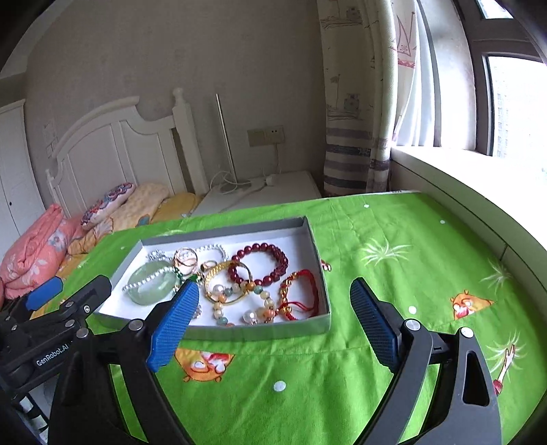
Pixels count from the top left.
Input: From where this photo was taken, how far away is the spot at pixel 346,298, in inches? Reply in plain English.
Output: I'd say 8.0 in.
Input: Any idea how far the spot at pixel 284,383 is from the spot at pixel 209,62, in inches? Reply in plain English.
Output: Roughly 45.5 in.
Input: Kindly provide the distance between the spot at pixel 361,217 and the spot at pixel 346,298. Report lengths in inches. Reply in plain English.
Output: Estimated: 6.8 in.
Input: What depth would a depth sensor at the camera report for the spot at pixel 187,188, in inches? Reply in plain English.
Output: The camera is 41.9 in from the spot at pixel 187,188.
Input: For this image, is the camera closer to the spot at pixel 284,383 or not, when compared with the spot at pixel 361,217?
Output: yes
